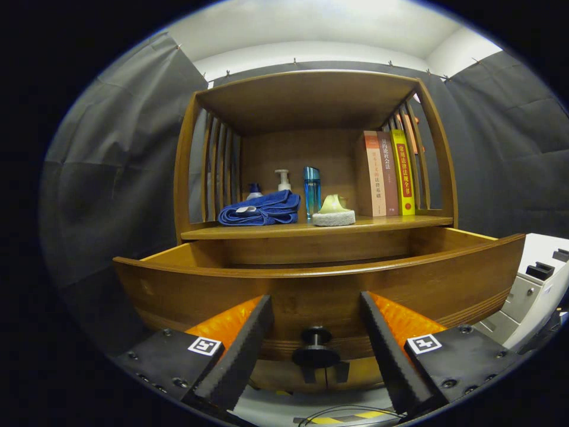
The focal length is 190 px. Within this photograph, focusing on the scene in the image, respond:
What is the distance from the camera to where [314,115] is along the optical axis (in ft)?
1.921

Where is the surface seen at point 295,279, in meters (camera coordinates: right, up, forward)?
(0.007, -0.060, 0.147)

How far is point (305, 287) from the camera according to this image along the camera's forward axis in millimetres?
146

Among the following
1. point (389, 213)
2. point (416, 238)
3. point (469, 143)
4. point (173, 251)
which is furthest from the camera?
point (469, 143)

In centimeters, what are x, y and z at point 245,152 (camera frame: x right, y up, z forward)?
(-16.8, 28.8, 75.7)

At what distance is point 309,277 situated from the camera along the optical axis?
0.145 m

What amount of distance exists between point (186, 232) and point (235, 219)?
0.429 ft

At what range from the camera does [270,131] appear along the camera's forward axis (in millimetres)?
718

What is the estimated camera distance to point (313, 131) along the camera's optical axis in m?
0.710

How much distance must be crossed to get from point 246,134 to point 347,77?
0.479 meters

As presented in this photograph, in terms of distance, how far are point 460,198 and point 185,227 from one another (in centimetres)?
143.9

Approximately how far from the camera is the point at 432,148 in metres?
0.923

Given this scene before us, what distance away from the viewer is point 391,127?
0.555 meters

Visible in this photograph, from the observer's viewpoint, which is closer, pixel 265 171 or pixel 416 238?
pixel 416 238

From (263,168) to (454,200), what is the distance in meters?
0.650

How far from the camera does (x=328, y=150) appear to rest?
2.301 feet

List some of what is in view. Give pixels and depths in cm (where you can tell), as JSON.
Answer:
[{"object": "white machine", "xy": [538, 284]}, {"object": "wooden drawer", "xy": [319, 284], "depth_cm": 14.4}, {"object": "dark round knob", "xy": [316, 347]}, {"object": "white pump bottle", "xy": [283, 179], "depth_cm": 69.8}, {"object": "countertop", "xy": [396, 223], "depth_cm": 30.9}, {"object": "folded blue towel", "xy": [261, 209], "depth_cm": 46.1}]

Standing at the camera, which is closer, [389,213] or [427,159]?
[389,213]
